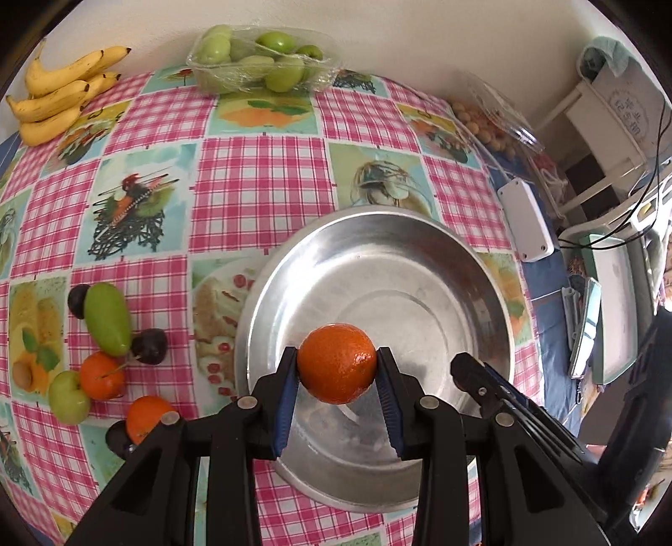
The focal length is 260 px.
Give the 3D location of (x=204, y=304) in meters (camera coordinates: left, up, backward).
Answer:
(0.092, -0.011, -0.166)

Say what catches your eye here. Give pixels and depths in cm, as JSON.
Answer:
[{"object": "round orange mandarin", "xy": [337, 363], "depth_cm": 9.9}, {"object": "round steel bowl", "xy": [483, 269], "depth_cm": 20.7}]

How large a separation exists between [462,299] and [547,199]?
0.426 meters

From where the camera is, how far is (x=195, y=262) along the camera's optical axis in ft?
0.561

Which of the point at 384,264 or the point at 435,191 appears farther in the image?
the point at 435,191

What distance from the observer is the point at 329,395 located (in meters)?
0.100

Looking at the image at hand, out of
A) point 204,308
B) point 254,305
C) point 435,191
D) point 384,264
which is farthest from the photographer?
point 435,191

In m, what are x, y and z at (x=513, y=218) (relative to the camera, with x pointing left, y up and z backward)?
(-0.251, 0.100, -0.290)

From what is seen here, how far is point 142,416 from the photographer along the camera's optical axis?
4.20 inches

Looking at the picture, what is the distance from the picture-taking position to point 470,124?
0.328m

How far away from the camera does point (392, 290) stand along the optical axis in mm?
211

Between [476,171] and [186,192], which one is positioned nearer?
[186,192]

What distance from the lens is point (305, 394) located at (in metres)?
0.170

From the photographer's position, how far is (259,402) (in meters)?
0.075

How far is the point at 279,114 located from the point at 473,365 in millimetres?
294

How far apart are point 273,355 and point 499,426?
0.453 feet

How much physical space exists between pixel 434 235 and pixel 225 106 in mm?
260

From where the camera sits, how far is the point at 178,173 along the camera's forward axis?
0.183 meters
